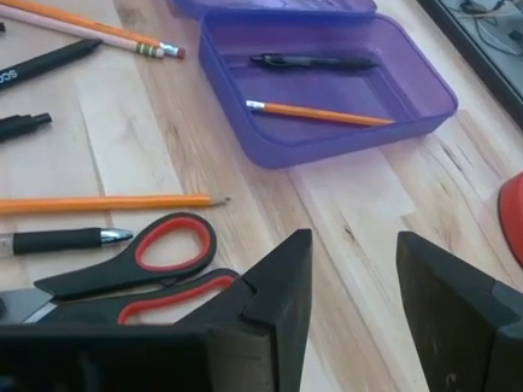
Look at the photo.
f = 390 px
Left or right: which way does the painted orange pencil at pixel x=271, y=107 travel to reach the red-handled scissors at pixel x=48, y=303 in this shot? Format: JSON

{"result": "left"}

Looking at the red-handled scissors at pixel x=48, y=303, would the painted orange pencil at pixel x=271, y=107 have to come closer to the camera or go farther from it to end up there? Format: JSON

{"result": "closer"}

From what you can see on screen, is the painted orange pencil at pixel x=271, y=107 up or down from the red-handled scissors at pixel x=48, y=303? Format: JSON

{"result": "up"}

